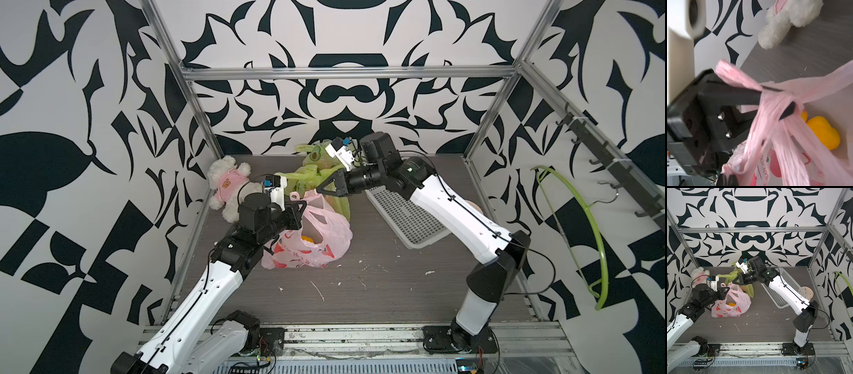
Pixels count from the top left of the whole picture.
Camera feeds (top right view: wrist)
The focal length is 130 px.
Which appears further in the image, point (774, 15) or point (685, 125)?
point (774, 15)

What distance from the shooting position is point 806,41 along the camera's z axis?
0.436m

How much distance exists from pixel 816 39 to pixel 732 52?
329 millimetres

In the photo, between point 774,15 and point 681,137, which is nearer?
point 681,137

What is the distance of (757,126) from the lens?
0.103m

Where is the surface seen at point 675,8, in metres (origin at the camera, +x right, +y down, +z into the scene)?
(-0.052, -0.049, 0.078)

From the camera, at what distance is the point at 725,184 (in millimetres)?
75

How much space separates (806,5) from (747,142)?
314mm

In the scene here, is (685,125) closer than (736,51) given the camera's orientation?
Yes

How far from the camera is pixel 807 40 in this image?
43.7 cm

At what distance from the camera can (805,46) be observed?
0.435 meters

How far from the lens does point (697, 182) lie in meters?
0.512

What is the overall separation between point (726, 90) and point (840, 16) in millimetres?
410

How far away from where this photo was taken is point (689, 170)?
10.7 centimetres

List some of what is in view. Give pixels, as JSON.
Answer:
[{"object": "peach", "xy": [823, 133]}]

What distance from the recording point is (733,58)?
619 millimetres

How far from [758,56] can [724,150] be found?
0.452 m

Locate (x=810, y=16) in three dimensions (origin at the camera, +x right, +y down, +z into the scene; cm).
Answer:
(10.2, -15.2, 33.2)
